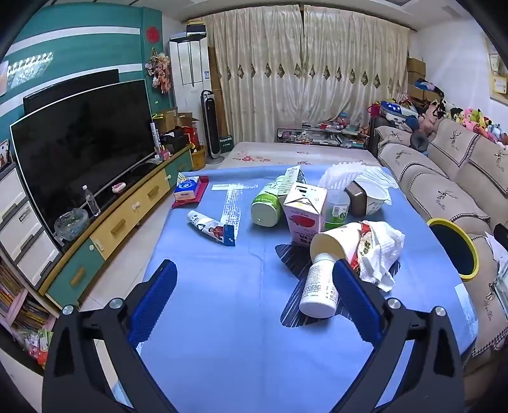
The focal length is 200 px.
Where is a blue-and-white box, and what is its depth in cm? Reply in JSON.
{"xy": [186, 190], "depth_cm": 43.7}
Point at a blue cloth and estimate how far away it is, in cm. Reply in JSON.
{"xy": [219, 350], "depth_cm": 18.8}
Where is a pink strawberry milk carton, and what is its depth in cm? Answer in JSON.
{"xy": [304, 204], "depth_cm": 22.9}
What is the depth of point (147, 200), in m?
1.503
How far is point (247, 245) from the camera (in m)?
0.331
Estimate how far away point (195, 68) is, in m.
1.937
